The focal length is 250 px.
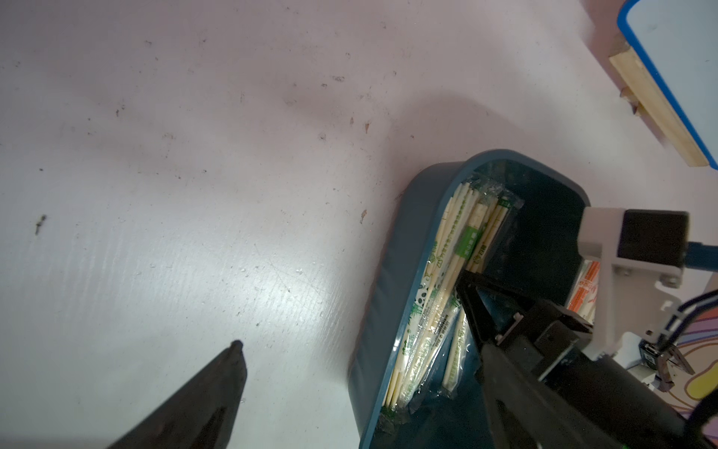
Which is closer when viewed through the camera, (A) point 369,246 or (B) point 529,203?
(A) point 369,246

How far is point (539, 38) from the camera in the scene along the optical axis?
21.9cm

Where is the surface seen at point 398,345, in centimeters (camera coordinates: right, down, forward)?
(2.4, 7.2, 15.6)

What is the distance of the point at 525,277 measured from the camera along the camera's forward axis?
0.817 ft

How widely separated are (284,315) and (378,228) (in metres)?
0.097

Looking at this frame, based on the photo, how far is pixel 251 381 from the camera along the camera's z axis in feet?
0.639

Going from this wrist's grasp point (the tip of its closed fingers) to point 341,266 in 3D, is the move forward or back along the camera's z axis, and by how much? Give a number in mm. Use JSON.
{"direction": "forward", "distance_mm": 105}

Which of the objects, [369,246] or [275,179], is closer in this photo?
[275,179]

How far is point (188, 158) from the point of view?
14.8 cm

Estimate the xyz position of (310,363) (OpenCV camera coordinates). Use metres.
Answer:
(-0.041, 0.112, 0.210)

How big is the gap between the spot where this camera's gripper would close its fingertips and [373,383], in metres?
0.091

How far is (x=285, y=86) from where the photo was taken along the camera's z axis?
15.8 centimetres

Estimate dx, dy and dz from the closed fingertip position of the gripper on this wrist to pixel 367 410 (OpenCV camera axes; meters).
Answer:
(0.005, 0.068, 0.072)

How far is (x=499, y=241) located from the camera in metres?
0.257

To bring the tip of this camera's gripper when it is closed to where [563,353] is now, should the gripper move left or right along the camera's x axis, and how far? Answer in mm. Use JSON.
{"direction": "right", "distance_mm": 125}

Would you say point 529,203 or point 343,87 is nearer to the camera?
point 343,87

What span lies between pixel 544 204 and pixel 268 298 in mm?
245

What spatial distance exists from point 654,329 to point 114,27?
32.7cm

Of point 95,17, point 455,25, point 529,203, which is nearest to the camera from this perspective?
point 95,17

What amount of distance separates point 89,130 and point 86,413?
16.5cm

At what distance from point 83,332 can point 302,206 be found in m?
0.146

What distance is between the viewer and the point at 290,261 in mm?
184

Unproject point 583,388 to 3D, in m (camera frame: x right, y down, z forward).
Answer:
(0.135, 0.095, 0.151)

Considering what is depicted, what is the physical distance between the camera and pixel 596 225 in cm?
17.3

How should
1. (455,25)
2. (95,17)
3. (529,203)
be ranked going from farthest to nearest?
(529,203)
(455,25)
(95,17)

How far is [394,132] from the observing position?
0.190 meters
